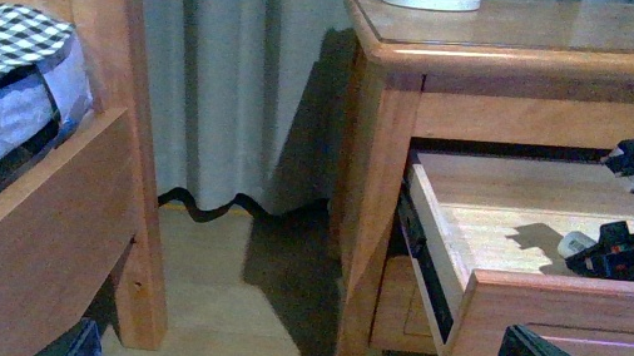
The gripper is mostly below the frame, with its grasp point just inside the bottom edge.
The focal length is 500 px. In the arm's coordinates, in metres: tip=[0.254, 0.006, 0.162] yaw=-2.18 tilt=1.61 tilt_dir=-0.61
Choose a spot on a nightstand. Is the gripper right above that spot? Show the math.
Nightstand: pixel (385, 179)
Where the gripper would land: below the picture
Offset right in the picture ≈ 0.135 m
Offset up in the picture ≈ 0.401 m
Picture right, in the arm's axes = (cos(yaw), sin(yaw)) = (cos(-2.18), sin(-2.18)) = (-0.572, -0.820)
Picture up, in the arm's axes = (-sin(yaw), cos(yaw)) = (0.820, -0.572)
Move = offset right * picture right + offset up * picture up = 0.135 * (-0.572, -0.820) + 0.401 * (0.820, -0.572) = (0.252, -0.340) m
Target = tip + move = (0.254, 0.006) + (0.252, -0.340) = (0.506, -0.334) m
Length of the move = sqrt(0.252^2 + (-0.340)^2) = 0.423 m
Lined up (within 0.02 m)? 0.423 >= 0.02, so no
